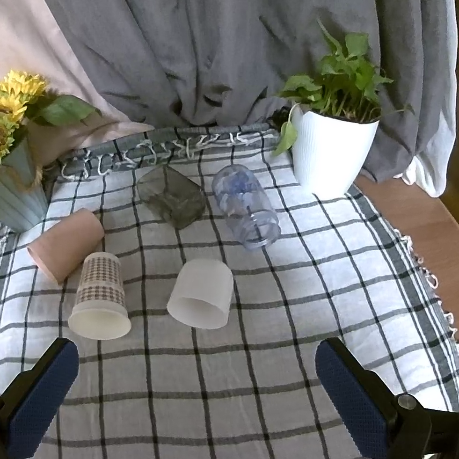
Starting your eye at the sunflower vase in the image and moving it to the white cup seen at column 202, row 294, does your gaze move right or left? right
From the camera's view, does putting your hand on the left side of the sunflower vase and pushing move the sunflower vase toward the patterned paper cup seen at column 101, row 294? yes
Pushing it toward the image centre, which direction does the white plant pot seen at column 332, row 149 go: left or right? left
From the viewpoint of someone looking back toward the camera, is the patterned paper cup seen at column 101, row 294 left of the white cup seen at column 202, row 294? no
Panning which way, left or right, would be sensible if you want the white plant pot seen at column 332, row 149 centred in the shot? right
